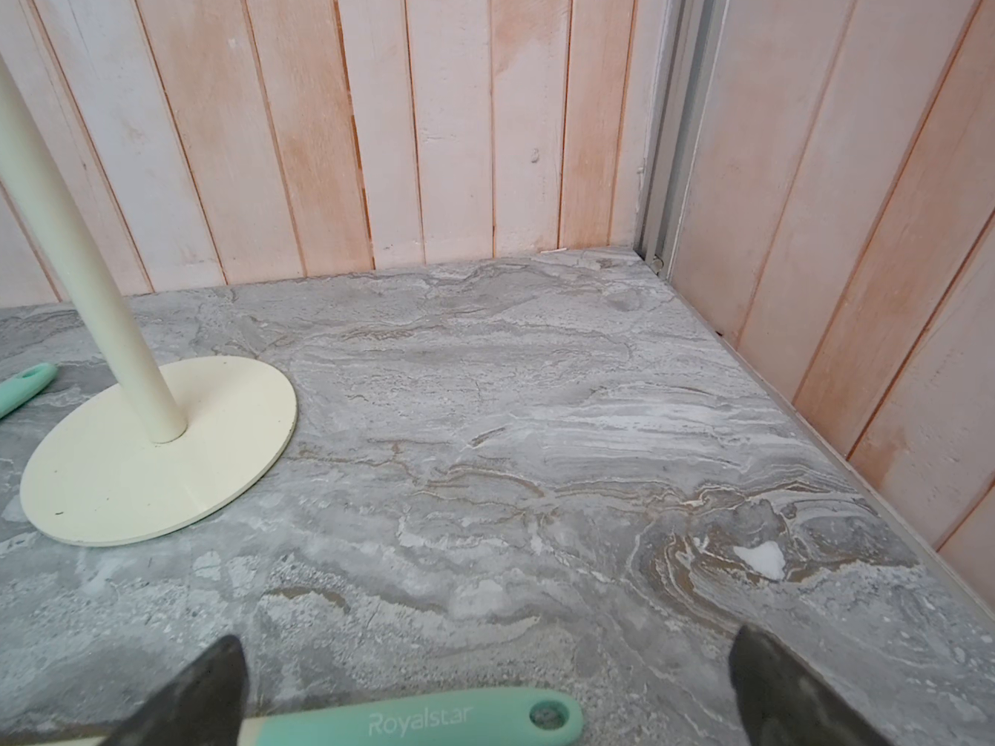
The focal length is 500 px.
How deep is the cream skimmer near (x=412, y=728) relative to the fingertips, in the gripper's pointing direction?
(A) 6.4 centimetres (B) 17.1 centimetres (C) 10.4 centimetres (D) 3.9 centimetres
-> D
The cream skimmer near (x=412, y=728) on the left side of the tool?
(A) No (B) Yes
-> B
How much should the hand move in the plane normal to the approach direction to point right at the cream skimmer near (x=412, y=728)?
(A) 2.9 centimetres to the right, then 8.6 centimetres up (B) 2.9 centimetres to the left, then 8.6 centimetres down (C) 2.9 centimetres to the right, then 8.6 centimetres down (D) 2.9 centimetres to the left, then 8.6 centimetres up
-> B
